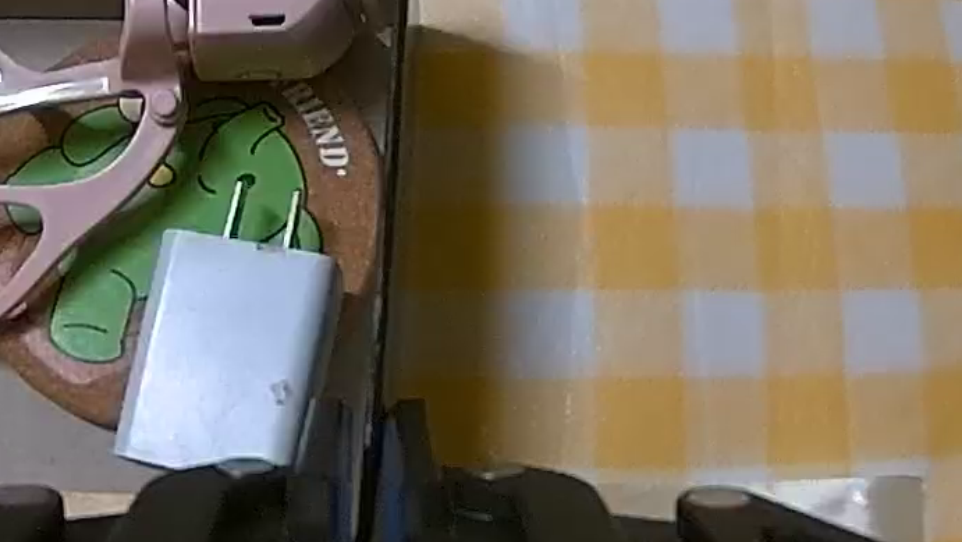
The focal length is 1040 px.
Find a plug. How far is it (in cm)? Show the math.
Location: (240, 319)
Edge pixels: (146, 308), (326, 351)
Size in the image = √((326 − 146)² + (351 − 308)²) = 185 px
Real size ≈ 3.6 cm
Distance = focal length × real size / size in the image = 1040 × 3.6 / 185 = 20.2 cm
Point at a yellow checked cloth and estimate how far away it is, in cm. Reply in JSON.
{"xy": [905, 74], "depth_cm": 24.1}
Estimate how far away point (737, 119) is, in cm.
23.9
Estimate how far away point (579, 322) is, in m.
0.22
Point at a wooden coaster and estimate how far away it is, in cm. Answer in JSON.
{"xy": [286, 137], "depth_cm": 23.4}
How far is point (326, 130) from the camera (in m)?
0.23
